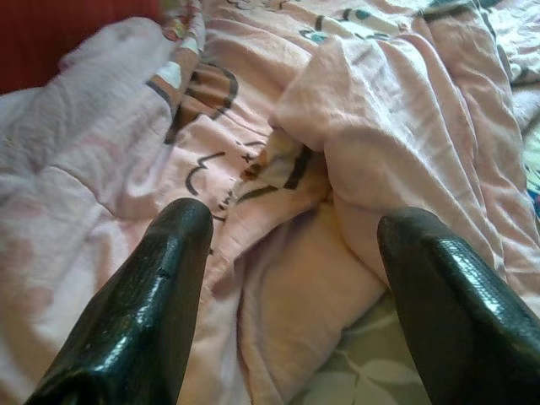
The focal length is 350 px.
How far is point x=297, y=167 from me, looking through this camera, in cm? roughly 26.2 cm
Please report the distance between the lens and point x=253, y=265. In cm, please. roughly 21.6 cm
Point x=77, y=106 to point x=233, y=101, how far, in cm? roughly 15.5 cm
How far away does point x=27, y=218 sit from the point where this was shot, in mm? roughly 224 mm
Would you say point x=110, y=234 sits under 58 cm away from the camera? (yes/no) yes
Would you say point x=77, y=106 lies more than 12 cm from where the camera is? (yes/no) yes
